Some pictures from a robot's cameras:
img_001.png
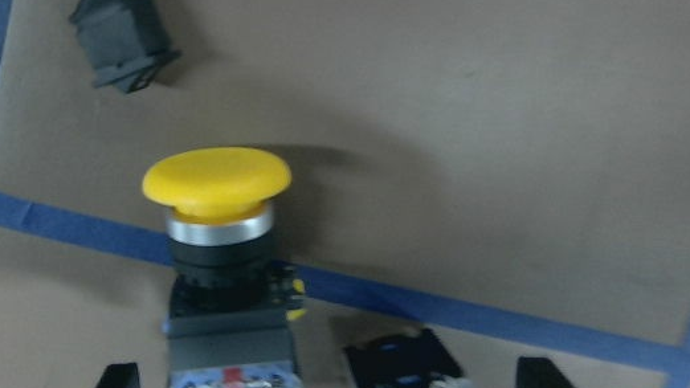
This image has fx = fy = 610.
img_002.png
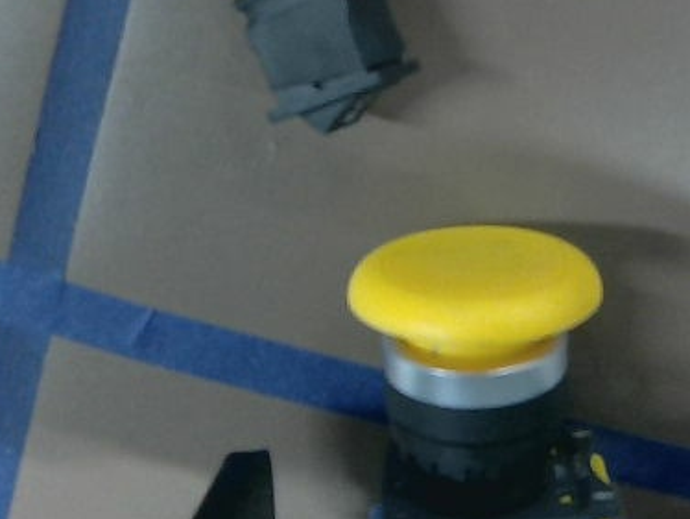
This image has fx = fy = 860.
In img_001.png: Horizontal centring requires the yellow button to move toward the right.
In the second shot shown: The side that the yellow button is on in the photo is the right.
